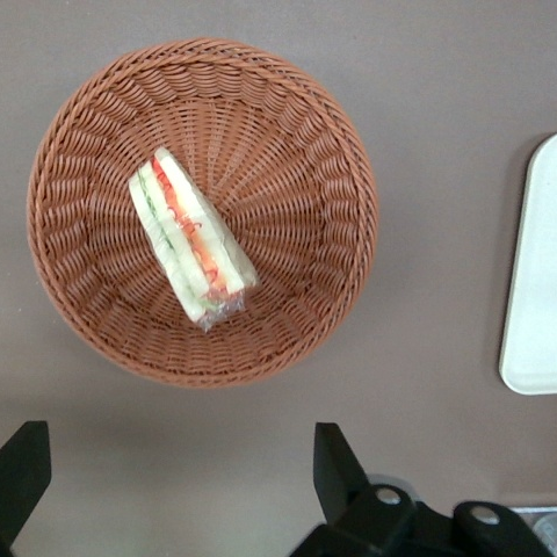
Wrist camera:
The width across the round reddish-brown wicker basket works out to 290 mm.
Seen from the camera, the round reddish-brown wicker basket lies at a depth of 376 mm.
The z-distance from the camera to the sandwich is 333 mm.
